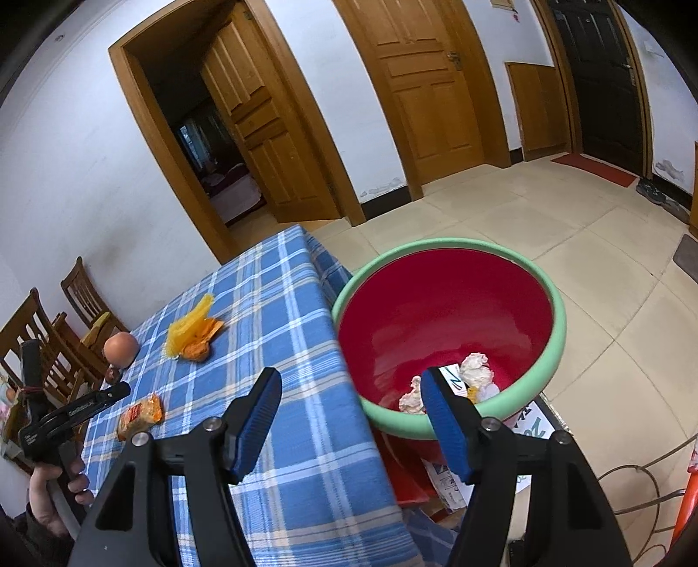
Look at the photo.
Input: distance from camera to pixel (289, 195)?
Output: 203.2 cm
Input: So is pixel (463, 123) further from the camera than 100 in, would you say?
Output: No
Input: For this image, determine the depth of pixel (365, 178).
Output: 154.4 cm
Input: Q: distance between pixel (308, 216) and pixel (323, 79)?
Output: 114.3 cm
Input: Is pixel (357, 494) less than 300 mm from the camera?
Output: Yes
